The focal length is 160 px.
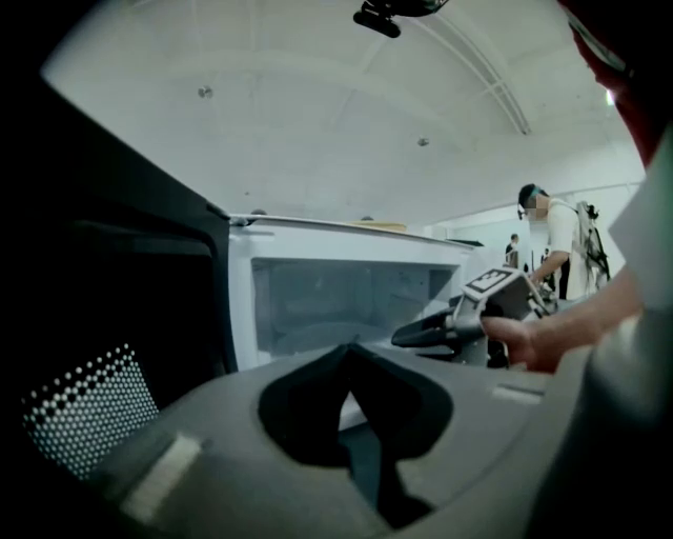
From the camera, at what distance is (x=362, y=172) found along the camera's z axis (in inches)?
132.50

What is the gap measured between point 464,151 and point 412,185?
1458 mm

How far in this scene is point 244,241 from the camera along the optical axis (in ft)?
0.36

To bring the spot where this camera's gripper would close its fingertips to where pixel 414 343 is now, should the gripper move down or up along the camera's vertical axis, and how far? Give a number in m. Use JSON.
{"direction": "down", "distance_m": 0.061}

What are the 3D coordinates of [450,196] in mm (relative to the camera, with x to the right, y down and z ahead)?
(2353, -1534, 2889)

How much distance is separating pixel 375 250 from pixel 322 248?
0.06 m

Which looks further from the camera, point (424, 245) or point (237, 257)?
point (424, 245)

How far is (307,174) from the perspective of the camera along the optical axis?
3325mm

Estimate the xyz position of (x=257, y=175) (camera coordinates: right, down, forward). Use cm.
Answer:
(-194.4, -210.0, 308.5)

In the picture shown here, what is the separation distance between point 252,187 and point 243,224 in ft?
14.46

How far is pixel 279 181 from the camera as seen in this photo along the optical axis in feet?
11.21

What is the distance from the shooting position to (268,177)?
3219mm

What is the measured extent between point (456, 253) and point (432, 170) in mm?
4068

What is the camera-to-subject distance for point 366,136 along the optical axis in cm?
246.0

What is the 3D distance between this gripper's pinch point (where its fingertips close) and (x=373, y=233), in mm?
103

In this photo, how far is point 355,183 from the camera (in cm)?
373.3

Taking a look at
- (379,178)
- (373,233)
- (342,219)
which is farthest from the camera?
(342,219)

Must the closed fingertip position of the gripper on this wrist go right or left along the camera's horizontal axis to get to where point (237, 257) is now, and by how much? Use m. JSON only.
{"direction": "left", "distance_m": 0.089}

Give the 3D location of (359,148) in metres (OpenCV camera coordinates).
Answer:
(0.341, -2.369, 2.748)

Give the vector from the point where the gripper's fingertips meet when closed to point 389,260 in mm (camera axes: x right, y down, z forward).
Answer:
(44, -60, 59)

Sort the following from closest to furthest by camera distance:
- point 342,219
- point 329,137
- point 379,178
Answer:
point 329,137 < point 379,178 < point 342,219

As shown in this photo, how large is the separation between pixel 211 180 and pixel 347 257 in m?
4.38

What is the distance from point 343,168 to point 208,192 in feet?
10.84

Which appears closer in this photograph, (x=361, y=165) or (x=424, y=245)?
(x=424, y=245)

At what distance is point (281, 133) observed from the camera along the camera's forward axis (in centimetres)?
224.4

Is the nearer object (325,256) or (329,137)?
(325,256)

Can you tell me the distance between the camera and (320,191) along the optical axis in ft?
12.84
